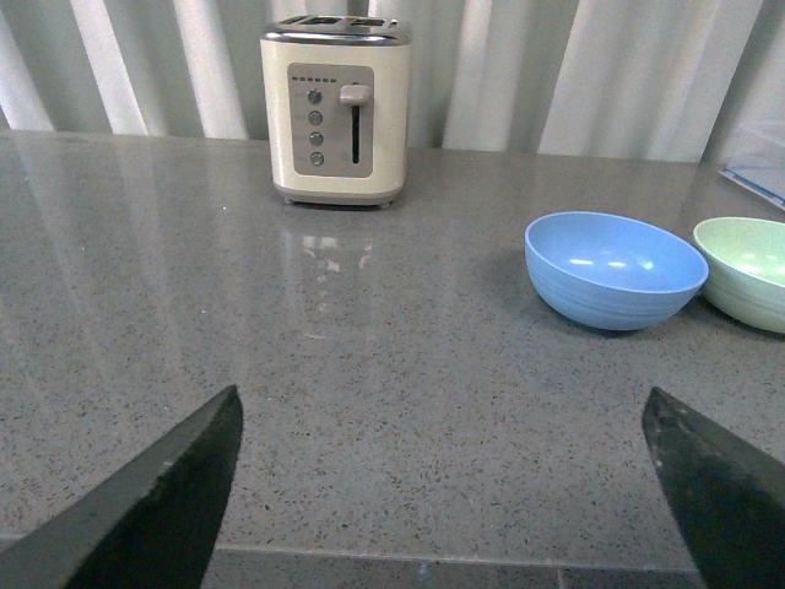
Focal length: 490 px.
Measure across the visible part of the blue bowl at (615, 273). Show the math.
Actual size ~ 11.7 cm
Edges: (526, 257), (698, 288)
Size in pixels = sqrt((698 - 526)**2 + (288 - 257)**2) = 175 px
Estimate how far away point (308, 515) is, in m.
0.238
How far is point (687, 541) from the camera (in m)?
0.088
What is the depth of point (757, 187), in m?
0.688
